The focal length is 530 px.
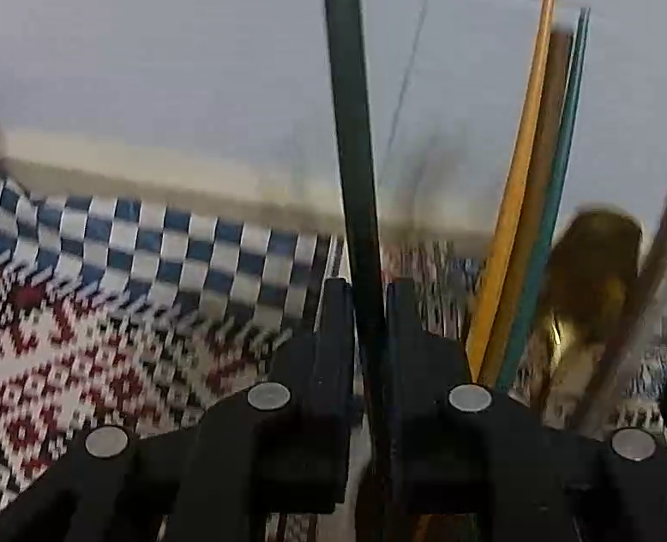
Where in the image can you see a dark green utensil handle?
(349, 108)

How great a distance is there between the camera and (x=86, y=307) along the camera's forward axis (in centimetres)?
25.7

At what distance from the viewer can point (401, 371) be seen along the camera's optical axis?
96 millimetres

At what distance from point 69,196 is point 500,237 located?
234mm

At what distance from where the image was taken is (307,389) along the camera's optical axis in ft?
0.30

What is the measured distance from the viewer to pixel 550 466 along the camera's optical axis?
2.69 inches

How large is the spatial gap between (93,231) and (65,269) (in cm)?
2.8

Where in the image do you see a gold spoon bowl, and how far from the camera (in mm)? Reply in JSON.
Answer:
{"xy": [596, 261], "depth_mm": 135}

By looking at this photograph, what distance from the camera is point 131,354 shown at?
0.810 ft

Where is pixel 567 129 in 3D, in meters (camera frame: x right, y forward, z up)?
(0.062, 0.126, 0.036)

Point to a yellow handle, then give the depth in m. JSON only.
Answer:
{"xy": [522, 159], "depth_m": 0.129}

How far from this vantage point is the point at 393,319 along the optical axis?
107 millimetres

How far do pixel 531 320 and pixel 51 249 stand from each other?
9.80 inches

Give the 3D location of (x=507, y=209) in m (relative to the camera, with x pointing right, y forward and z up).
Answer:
(0.046, 0.133, 0.015)

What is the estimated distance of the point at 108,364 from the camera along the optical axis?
242 mm

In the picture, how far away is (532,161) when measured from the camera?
0.13 m

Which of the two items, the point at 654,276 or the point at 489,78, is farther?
the point at 489,78

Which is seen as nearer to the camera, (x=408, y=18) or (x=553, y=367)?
(x=553, y=367)

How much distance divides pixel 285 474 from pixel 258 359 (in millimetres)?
185

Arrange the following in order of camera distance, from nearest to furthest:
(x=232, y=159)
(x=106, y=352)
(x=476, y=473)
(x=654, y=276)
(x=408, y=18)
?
(x=476, y=473)
(x=654, y=276)
(x=408, y=18)
(x=106, y=352)
(x=232, y=159)
